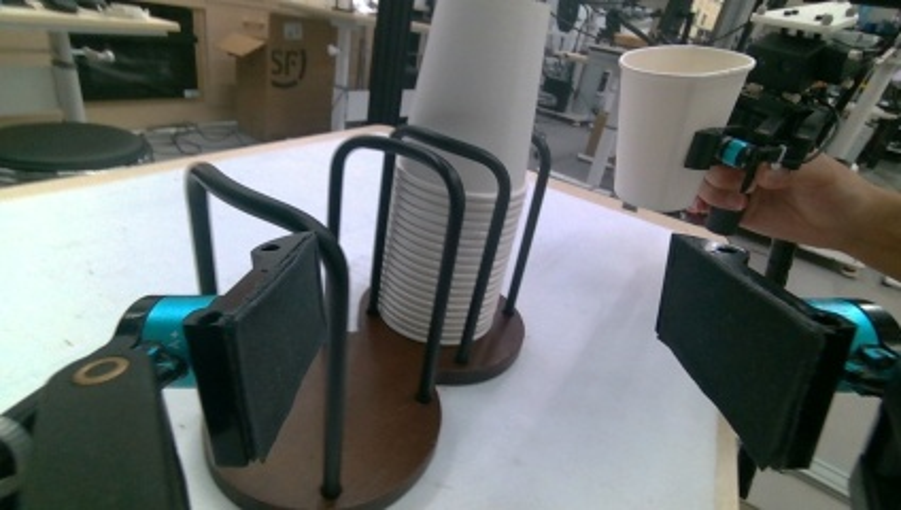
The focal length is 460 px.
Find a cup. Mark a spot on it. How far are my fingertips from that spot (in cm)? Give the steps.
Where the fingertips would meet: at (490, 285), depth ~ 11.4 cm
Cup: at (683, 79), depth ~ 25.7 cm
Ahead = object depth - fingertip depth = 25.7 - 11.4 = 14.3 cm
Right of the fingertips ~ 12.1 cm
Down from the fingertips ~ -10.6 cm
Distance = sqrt(ahead**2 + right**2 + down**2) = sqrt(14.3**2 + 12.1**2 + (-10.6)**2) = 21.5 cm
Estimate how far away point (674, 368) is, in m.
0.311
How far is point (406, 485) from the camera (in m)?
0.193
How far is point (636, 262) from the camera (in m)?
0.458
